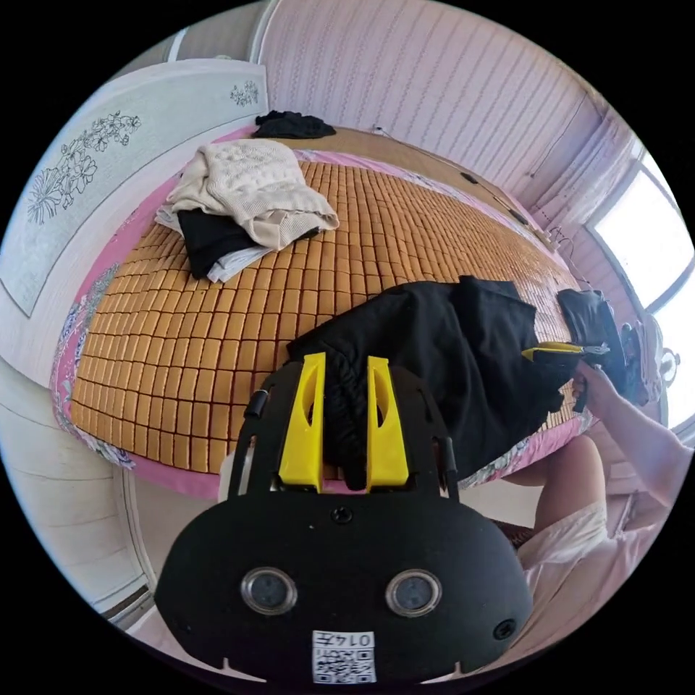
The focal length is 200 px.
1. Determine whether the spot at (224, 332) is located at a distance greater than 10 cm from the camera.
yes
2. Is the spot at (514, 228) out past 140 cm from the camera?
no
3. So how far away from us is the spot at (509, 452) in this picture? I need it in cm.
26.7 cm or so.
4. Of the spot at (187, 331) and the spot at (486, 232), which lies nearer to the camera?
The spot at (187, 331) is closest.
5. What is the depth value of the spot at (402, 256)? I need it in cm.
35.6 cm or so.
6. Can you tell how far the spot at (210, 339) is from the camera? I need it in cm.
About 23.0 cm.
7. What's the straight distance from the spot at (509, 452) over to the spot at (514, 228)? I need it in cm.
112.4 cm
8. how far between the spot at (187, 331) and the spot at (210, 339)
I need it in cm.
Looks like 4.1 cm.
